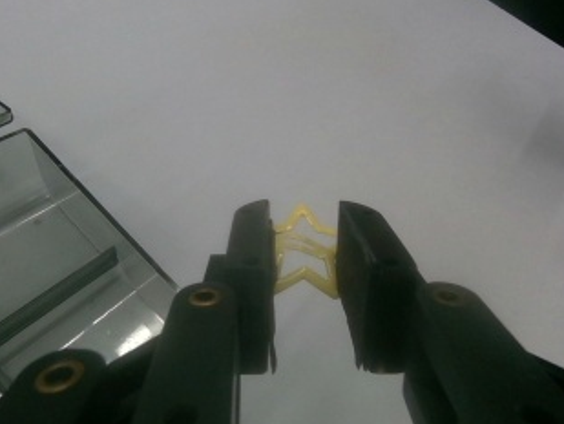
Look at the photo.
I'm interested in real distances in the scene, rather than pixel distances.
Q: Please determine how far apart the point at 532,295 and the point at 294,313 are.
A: 16.5 centimetres.
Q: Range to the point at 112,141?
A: 22.6 centimetres.
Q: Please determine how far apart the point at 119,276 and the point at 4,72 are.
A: 15.2 centimetres.
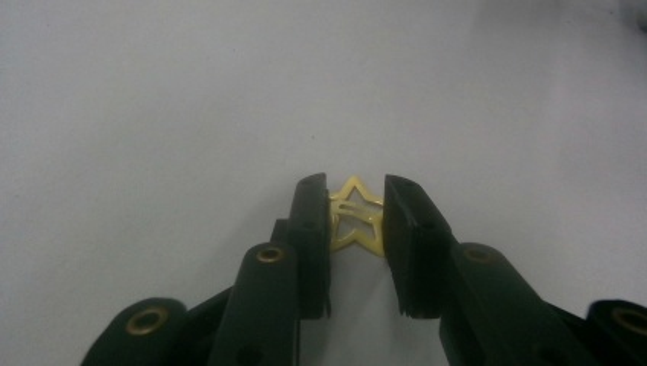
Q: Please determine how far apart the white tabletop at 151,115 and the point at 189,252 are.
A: 5.9 centimetres.
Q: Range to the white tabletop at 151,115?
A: 12.7 centimetres.
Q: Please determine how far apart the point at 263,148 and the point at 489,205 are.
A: 8.8 centimetres.
